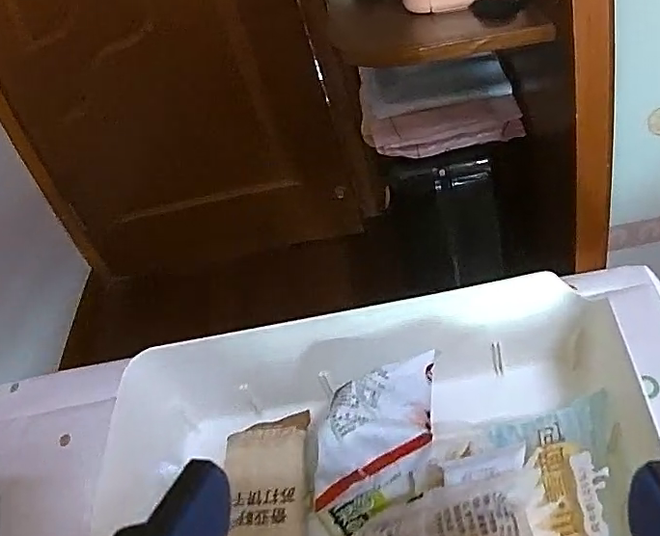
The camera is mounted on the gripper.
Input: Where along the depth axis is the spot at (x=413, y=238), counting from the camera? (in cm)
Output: The spot at (x=413, y=238) sits about 117.9 cm away.
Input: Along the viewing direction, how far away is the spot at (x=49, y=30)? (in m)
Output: Roughly 1.193 m.
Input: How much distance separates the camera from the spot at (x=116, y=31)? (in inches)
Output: The camera is 47.2 in from the spot at (x=116, y=31).
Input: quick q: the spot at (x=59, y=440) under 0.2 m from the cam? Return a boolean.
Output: False
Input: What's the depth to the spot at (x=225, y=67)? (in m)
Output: It's roughly 1.263 m from the lens.
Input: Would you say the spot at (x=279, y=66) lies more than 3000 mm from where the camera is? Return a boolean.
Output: False
